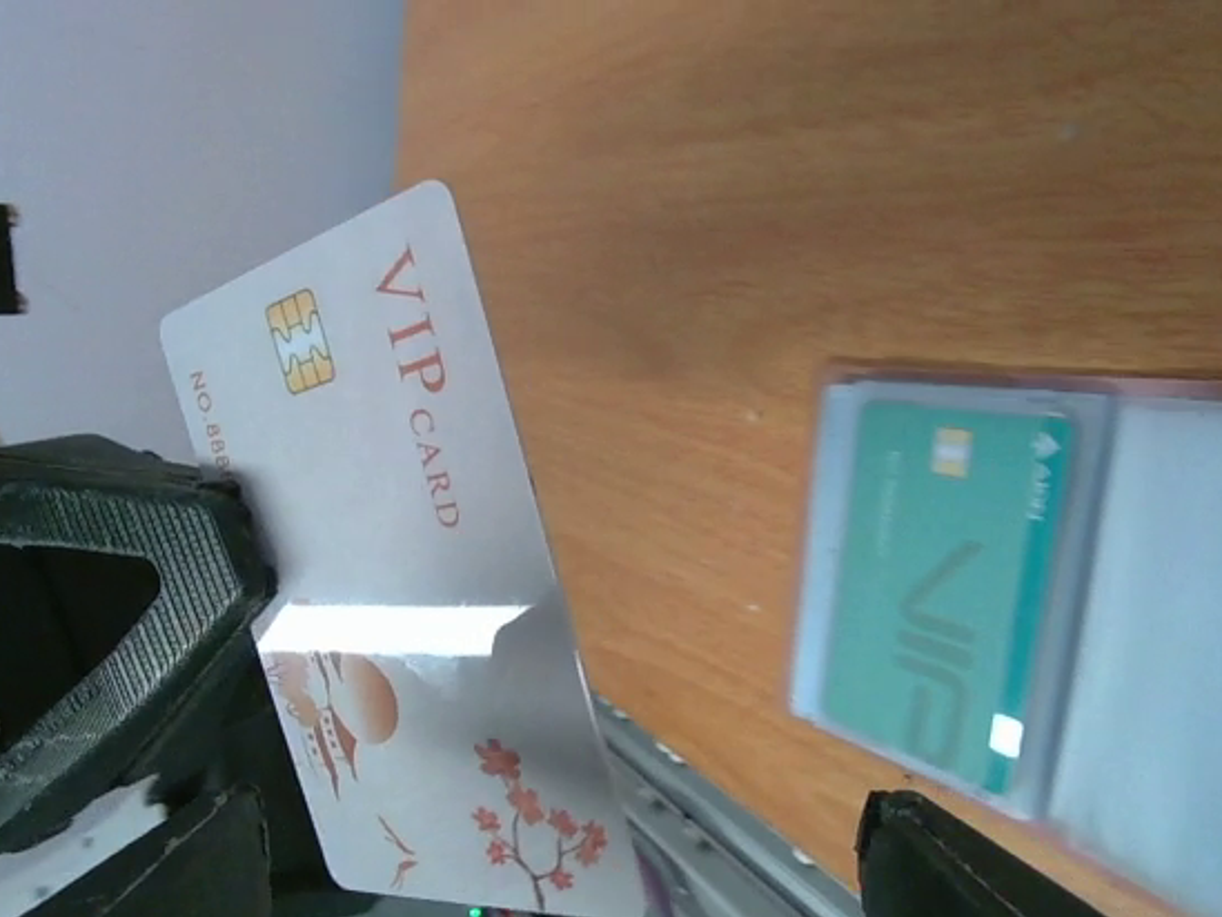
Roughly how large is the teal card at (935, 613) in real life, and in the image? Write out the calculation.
Physical size ≈ 8.5 cm
Edges: (911, 758), (970, 412)
Size in pixels = √((970 - 911)² + (758 - 412)²) = 351 px
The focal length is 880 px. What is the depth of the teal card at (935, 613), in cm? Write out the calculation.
Depth = focal length · physical size / size in pixels = 880 · 8.5 / 351 = 21.3 cm
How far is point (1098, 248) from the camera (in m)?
0.18
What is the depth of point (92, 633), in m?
0.15
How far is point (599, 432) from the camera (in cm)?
35.8
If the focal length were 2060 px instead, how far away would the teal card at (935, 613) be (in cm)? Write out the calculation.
Depth = focal length · physical size / size in pixels = 2060 · 8.5 / 351 = 49.9 cm
